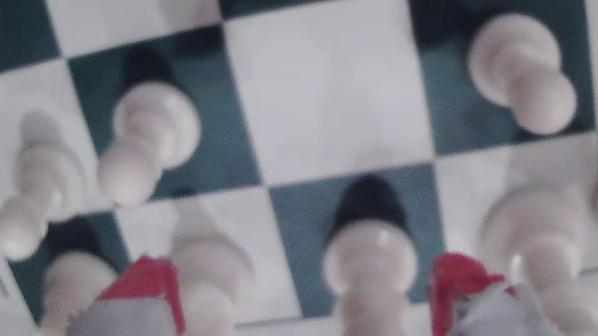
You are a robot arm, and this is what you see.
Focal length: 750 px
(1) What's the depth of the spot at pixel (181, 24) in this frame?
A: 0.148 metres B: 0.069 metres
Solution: A
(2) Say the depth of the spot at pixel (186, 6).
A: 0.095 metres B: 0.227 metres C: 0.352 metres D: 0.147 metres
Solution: D
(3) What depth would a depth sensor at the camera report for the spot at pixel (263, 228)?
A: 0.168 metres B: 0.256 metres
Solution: A
